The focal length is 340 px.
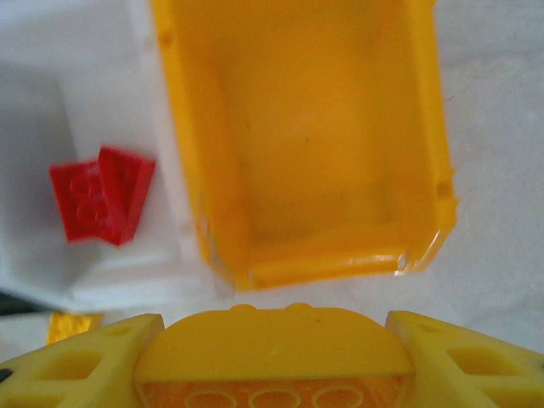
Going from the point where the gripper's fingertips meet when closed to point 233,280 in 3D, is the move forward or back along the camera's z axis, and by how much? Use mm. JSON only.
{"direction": "forward", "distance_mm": 103}

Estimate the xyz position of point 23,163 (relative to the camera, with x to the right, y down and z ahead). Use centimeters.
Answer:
(-15.0, -2.5, 20.2)

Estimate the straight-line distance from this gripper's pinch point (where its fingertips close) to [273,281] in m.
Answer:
0.114

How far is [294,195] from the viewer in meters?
0.231

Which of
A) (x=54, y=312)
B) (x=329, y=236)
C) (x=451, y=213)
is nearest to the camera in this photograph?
(x=451, y=213)

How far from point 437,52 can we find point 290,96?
9.9 cm

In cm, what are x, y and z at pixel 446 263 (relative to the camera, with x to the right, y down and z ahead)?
(12.4, 4.0, 23.0)

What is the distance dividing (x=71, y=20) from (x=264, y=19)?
10.8cm

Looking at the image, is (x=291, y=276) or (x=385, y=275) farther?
(x=385, y=275)

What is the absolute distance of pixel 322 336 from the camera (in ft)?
0.251

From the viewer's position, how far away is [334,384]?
7.0 centimetres

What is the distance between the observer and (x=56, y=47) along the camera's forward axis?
209 millimetres

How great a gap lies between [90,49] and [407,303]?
0.278 m

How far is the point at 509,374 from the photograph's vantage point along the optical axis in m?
0.065

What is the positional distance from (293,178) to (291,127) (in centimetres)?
3.4

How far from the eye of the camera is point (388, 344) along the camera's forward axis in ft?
0.245

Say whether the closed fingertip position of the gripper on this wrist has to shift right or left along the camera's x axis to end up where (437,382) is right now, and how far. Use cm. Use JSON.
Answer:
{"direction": "right", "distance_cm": 3.2}

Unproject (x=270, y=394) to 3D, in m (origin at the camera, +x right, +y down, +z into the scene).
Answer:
(0.001, 0.042, 0.073)

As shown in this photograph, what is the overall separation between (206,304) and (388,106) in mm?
189

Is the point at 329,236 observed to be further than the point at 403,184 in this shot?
Yes

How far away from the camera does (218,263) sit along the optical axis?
17.4 cm

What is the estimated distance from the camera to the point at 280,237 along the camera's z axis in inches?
9.32

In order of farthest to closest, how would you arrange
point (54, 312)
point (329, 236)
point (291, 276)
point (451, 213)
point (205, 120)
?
point (54, 312), point (329, 236), point (291, 276), point (205, 120), point (451, 213)

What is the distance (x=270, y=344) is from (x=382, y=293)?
0.186m

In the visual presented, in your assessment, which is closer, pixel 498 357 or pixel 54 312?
pixel 498 357

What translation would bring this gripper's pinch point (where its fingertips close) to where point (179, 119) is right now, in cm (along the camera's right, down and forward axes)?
(-4.3, -7.5, 6.4)

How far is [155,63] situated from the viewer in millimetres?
153
